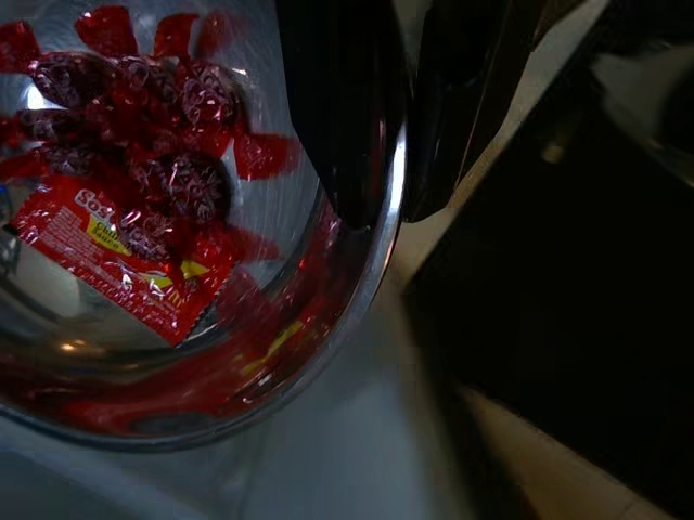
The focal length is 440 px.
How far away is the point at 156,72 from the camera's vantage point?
0.500 ft

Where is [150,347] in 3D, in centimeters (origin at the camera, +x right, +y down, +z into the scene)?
(-8.1, 3.8, 17.9)

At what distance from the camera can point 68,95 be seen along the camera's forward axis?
0.526ft

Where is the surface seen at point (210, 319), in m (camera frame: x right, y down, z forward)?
(-0.055, 0.026, 0.175)

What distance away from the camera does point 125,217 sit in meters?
0.164

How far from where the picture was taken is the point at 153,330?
0.182 metres

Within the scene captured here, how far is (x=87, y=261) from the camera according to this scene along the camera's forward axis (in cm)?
16.8

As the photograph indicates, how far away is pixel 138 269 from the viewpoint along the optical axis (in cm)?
16.8

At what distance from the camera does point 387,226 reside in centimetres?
8.7

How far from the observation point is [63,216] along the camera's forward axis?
165 mm

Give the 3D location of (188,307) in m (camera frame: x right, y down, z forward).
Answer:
(-0.063, 0.021, 0.174)

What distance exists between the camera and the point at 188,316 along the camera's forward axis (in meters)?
0.175
